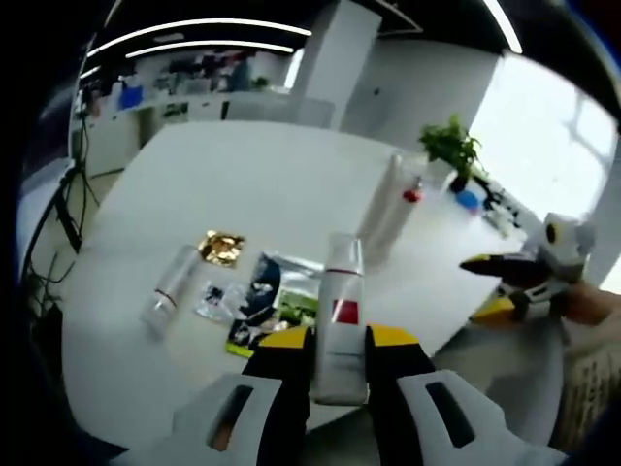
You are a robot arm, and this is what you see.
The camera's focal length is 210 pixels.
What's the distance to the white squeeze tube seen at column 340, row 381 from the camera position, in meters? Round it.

0.08

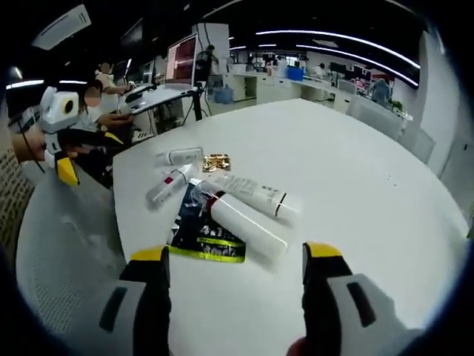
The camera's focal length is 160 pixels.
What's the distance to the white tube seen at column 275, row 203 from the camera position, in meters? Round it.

0.23

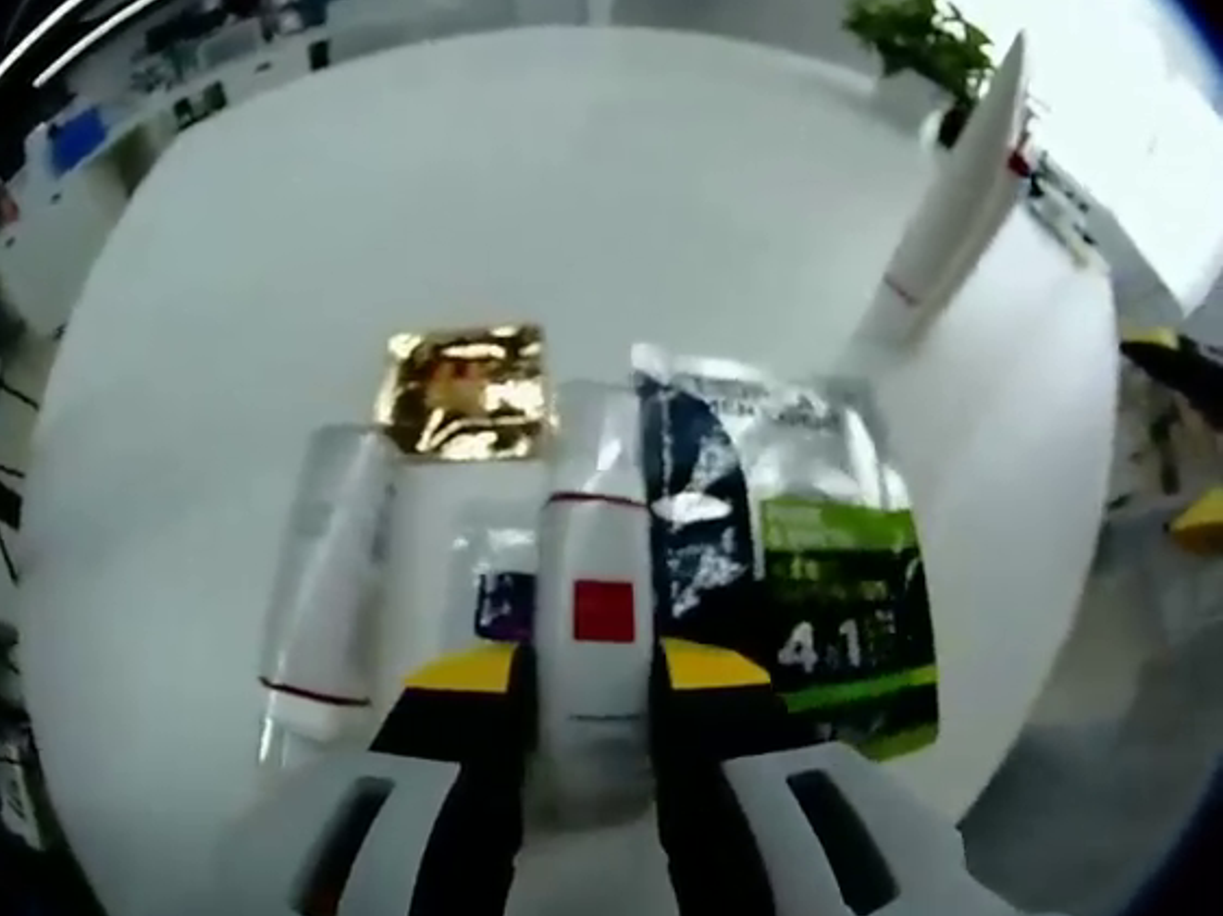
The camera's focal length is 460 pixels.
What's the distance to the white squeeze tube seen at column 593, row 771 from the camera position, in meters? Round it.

0.08

